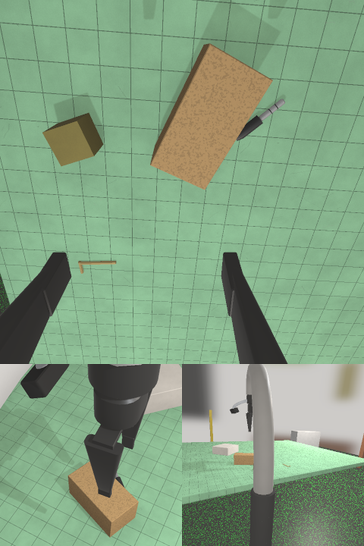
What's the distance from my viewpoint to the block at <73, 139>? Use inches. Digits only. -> 10.4
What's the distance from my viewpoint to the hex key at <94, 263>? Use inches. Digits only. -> 15.1
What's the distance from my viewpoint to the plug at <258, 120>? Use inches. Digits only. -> 11.2
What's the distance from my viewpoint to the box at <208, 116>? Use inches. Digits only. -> 9.2
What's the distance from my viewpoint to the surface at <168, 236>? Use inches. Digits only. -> 14.5
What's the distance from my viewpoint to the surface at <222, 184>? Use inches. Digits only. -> 13.1
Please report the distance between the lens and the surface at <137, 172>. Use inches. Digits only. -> 12.7
